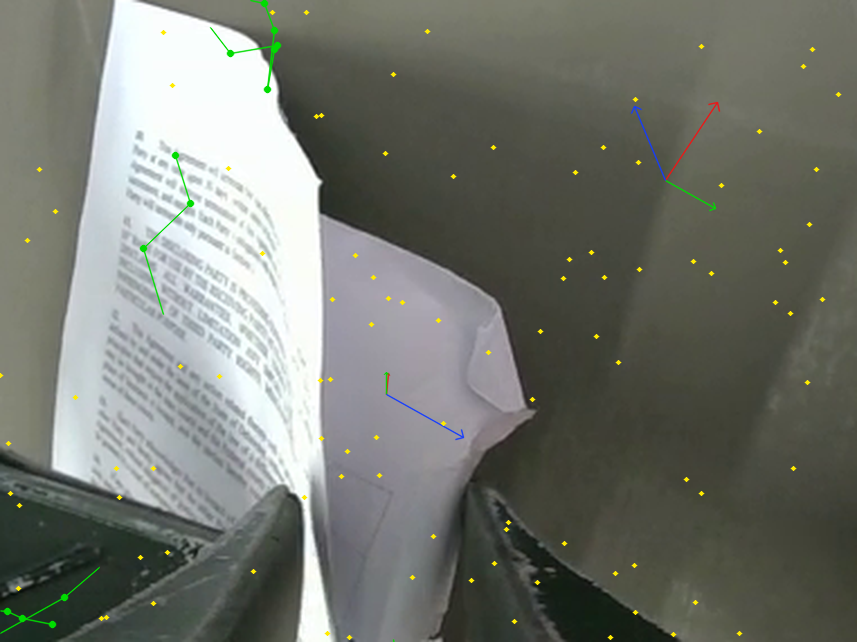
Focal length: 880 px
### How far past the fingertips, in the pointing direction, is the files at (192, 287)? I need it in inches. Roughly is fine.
3 inches ahead.

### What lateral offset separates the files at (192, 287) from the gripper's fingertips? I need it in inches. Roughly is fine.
2 inches to the left, roughly.

